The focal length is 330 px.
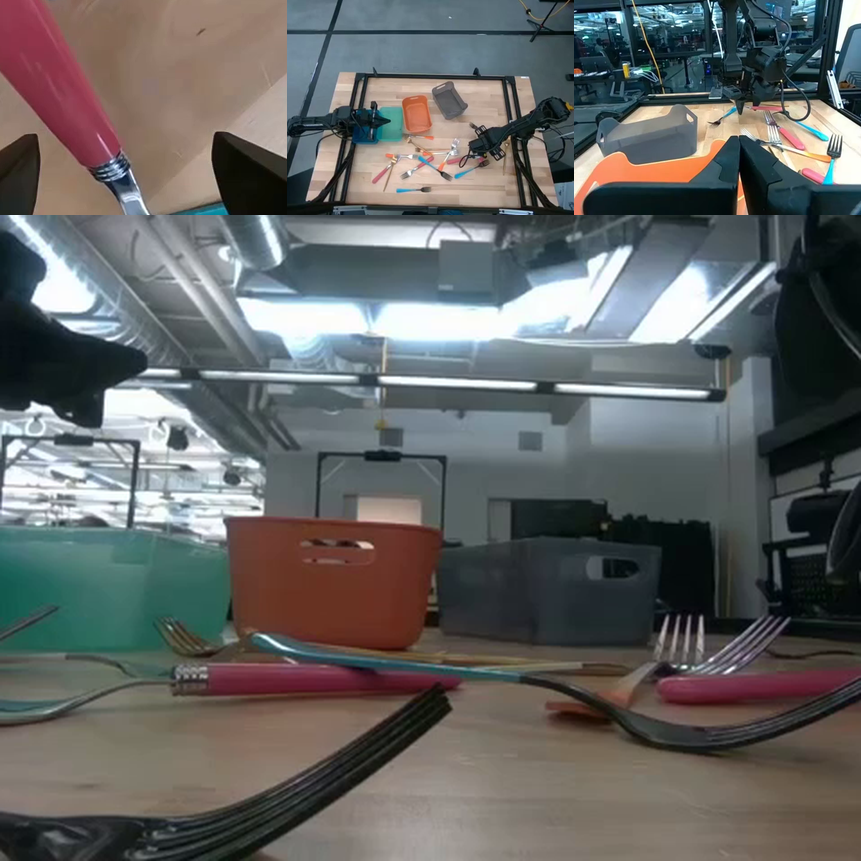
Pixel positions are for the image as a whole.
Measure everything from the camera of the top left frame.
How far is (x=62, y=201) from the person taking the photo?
14.6 centimetres

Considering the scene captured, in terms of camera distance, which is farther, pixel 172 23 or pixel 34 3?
pixel 172 23

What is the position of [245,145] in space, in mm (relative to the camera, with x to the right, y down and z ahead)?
(28, 11, 100)

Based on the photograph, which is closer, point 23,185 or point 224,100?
point 23,185

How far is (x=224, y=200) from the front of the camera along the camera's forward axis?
4.05 inches

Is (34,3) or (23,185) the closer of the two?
(34,3)

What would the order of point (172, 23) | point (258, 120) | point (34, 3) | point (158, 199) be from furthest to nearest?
point (158, 199) → point (258, 120) → point (172, 23) → point (34, 3)

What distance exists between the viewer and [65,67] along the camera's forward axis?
7.0cm

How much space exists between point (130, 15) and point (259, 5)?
3.8 centimetres

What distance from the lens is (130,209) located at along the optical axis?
0.106 m

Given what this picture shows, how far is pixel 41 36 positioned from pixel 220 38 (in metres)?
0.063

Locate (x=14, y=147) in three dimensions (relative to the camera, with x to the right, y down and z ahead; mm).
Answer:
(-35, 11, 87)

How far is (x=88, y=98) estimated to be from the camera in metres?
0.078

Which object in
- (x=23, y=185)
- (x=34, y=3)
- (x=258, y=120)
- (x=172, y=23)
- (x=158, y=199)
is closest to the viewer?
(x=34, y=3)

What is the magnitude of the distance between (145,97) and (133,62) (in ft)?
0.048

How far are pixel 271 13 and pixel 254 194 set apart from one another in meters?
0.054

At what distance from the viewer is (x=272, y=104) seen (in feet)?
0.417

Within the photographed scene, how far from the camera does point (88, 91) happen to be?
0.078m

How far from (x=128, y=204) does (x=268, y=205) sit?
40 millimetres

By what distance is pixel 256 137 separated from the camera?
0.136 metres

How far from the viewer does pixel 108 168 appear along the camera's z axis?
0.089 meters

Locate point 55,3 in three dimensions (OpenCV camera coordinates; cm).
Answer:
(-2.6, -3.1, 9.5)

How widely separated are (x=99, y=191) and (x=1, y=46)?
95 millimetres
